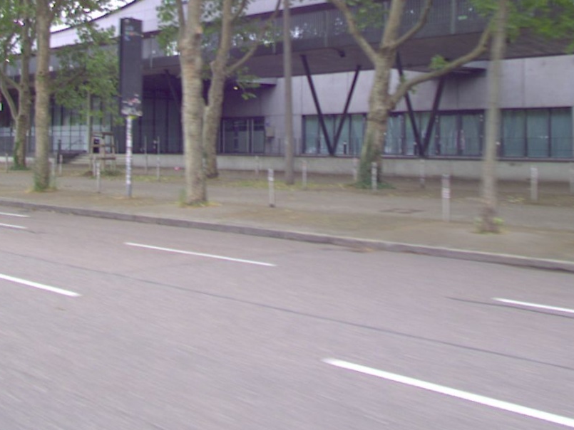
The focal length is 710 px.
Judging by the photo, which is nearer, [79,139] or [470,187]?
[470,187]

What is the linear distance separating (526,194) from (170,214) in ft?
32.8

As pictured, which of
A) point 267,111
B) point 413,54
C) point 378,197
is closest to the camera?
point 378,197

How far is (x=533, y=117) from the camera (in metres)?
37.7

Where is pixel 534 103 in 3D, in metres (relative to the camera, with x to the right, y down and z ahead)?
(12.81, -5.68, 37.19)

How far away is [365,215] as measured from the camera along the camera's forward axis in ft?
50.1

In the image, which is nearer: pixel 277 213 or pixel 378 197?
pixel 277 213

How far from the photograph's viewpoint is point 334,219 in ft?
47.5

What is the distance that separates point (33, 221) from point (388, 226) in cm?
735

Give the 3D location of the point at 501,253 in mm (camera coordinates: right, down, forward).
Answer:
(3092, 522, 10590)

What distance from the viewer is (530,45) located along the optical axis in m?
29.6

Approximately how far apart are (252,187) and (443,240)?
12.5 m

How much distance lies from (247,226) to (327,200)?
5201mm

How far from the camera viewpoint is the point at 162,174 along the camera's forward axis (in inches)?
1271

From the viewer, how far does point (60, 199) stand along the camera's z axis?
19.6 meters

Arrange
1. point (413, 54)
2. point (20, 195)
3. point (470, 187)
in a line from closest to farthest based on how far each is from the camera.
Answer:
1. point (20, 195)
2. point (470, 187)
3. point (413, 54)

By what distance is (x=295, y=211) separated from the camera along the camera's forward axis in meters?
15.9

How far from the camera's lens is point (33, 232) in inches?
487

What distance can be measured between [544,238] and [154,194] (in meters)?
12.3

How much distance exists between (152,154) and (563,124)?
77.8 ft

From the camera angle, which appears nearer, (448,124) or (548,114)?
(548,114)

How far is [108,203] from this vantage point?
1835cm

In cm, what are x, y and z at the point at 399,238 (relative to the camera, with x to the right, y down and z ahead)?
(183, 34, 1187)
